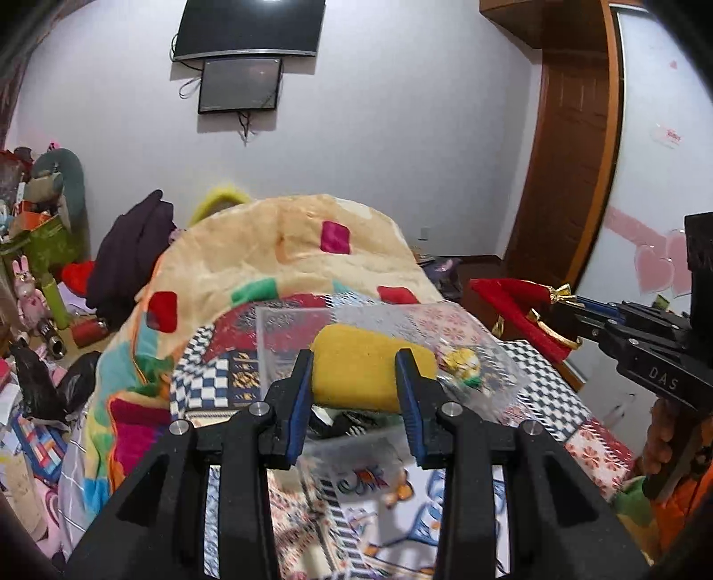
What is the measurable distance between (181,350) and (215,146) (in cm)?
115.0

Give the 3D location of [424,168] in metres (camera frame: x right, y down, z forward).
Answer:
(0.424, -0.755, 1.590)

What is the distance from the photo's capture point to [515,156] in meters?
1.759

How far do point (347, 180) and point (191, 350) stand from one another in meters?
1.348

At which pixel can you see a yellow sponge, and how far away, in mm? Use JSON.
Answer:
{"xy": [356, 374], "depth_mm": 109}

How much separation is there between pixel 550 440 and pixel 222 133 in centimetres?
151.7

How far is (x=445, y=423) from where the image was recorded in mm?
70

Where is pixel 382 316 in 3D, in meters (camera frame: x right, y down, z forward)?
(0.029, 0.034, 0.324)

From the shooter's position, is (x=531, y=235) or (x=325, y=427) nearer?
(x=325, y=427)

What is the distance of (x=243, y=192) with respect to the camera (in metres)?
1.308

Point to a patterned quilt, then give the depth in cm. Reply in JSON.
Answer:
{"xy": [250, 374], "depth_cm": 28.3}

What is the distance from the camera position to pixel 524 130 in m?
1.647

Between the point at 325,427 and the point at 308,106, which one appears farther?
the point at 308,106

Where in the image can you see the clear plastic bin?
(290, 330)

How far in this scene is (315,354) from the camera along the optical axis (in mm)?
113

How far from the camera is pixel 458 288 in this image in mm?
1618

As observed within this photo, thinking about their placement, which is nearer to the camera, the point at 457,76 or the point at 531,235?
the point at 457,76

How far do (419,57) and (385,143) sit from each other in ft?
2.047

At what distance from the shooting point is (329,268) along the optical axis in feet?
1.995

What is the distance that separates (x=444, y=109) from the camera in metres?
1.398

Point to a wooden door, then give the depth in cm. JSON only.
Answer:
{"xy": [575, 178], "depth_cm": 135.5}
